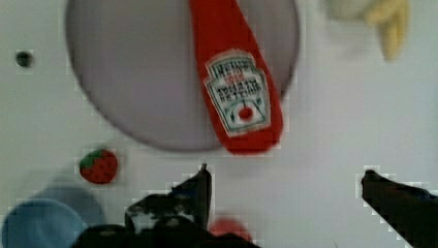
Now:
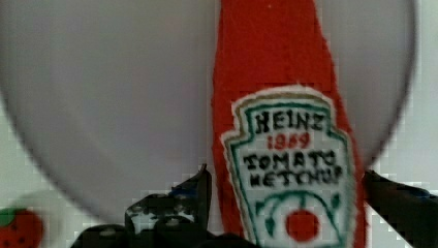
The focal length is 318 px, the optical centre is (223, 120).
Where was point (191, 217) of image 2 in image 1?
on the gripper
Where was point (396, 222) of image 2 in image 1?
on the gripper
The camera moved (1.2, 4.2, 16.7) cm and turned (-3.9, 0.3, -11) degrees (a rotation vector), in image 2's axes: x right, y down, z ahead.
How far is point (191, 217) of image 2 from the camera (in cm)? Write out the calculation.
Match in image 1: it moves with the camera, so can't triangulate
Estimated depth ≈ 10.7 cm
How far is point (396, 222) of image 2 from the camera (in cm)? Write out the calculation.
Match in image 1: it moves with the camera, so can't triangulate
Estimated depth ≈ 14.0 cm
